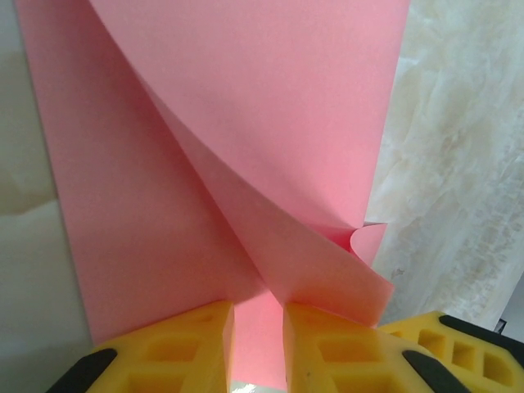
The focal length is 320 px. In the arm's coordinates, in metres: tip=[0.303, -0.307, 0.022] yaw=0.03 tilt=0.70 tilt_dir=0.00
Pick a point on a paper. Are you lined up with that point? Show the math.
Paper: pixel (246, 123)
Going straight down, the gripper lands at: (252, 310)
Error right in the image ≈ 0.001 m
Error up in the image ≈ 0.056 m
Image right, in the arm's axes = (cos(yaw), sin(yaw)) = (cos(0.03), sin(0.03)) = (1.000, 0.030)
Image up, in the arm's axes = (-sin(yaw), cos(yaw)) = (-0.030, 1.000)
Move = error right · image right + error up · image up = 0.001 · (1.000, 0.030) + 0.056 · (-0.030, 1.000) = (-0.001, 0.056) m
New position = tip + move = (0.303, -0.307) + (-0.001, 0.056) = (0.302, -0.251) m
Length of the move = √((-0.001)² + 0.056²) = 0.056 m
Lined up (within 0.02 m)? 0.056 ≥ 0.02, so no
